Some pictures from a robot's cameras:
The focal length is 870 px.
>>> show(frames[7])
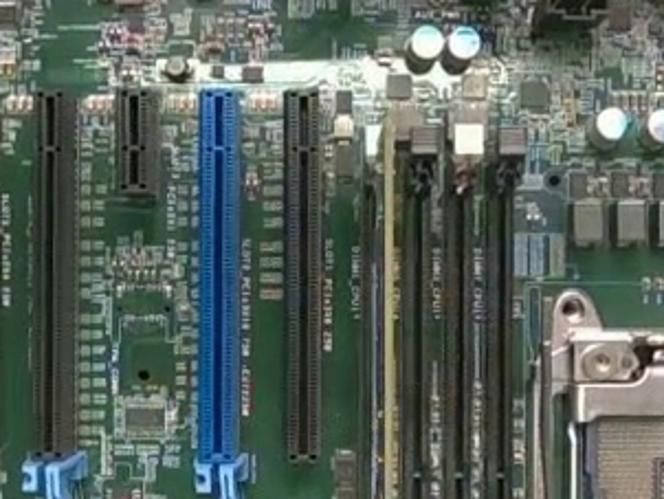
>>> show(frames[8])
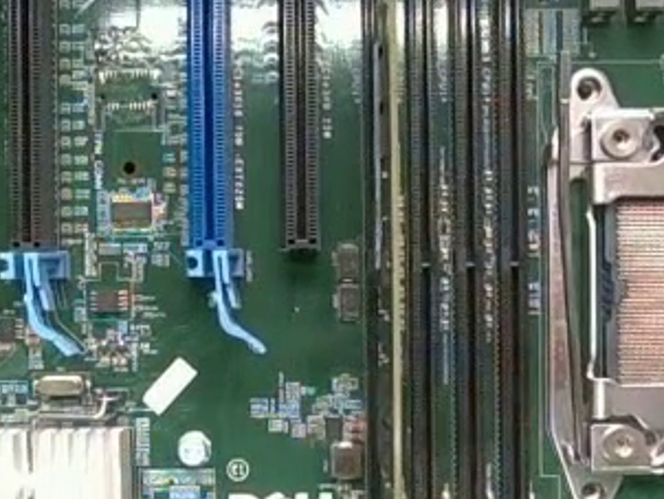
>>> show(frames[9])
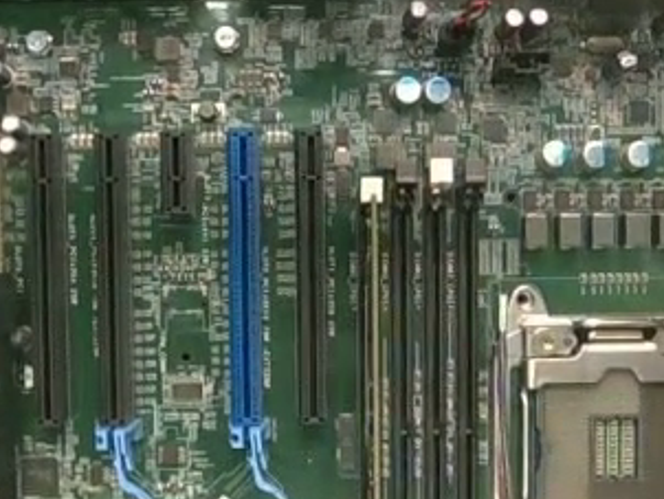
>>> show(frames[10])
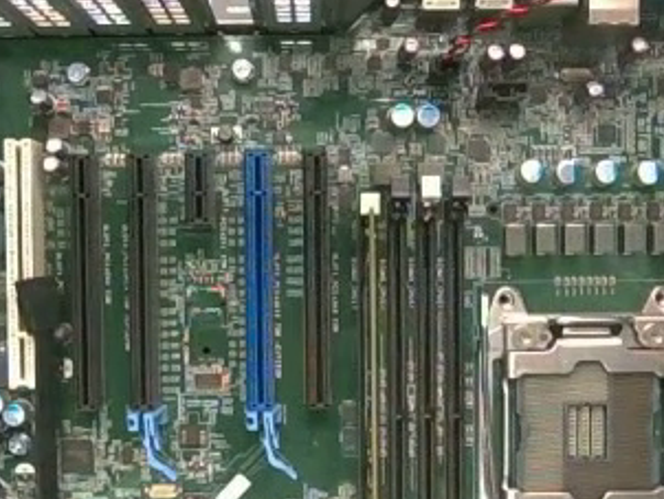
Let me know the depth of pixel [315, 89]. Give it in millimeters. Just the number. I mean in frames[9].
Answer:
275
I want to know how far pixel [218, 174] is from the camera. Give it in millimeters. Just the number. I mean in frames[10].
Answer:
312
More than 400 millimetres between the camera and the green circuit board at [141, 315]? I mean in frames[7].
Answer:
no
